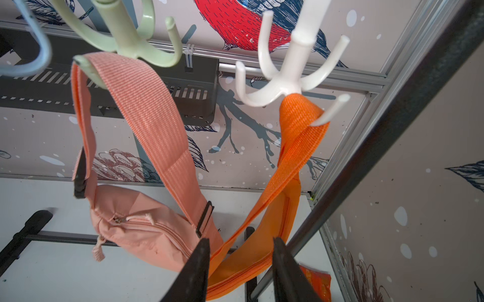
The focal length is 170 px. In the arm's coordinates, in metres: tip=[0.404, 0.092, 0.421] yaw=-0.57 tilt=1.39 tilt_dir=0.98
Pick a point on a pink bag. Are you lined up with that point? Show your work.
Pink bag: pixel (135, 221)
Where the gripper would land if lowered straight down: below the image
Gap right in the image ~ -0.155 m
Gap up in the image ~ 0.108 m
Image right, in the arm's axes = (cos(yaw), sin(yaw)) = (cos(-0.57), sin(-0.57)) = (0.842, -0.540)
Image up, in the arm's axes = (-sin(yaw), cos(yaw)) = (0.540, 0.842)
Move = gap right * image right + gap up * image up = -0.155 * (0.842, -0.540) + 0.108 * (0.540, 0.842) = (-0.072, 0.175) m
Goal = tip + move = (0.404, 0.092) + (-0.072, 0.175) = (0.332, 0.267) m
Distance to move = sqrt((-0.072)**2 + 0.175**2) = 0.189 m
Lined up (within 0.02 m)? 0.189 >= 0.02, so no
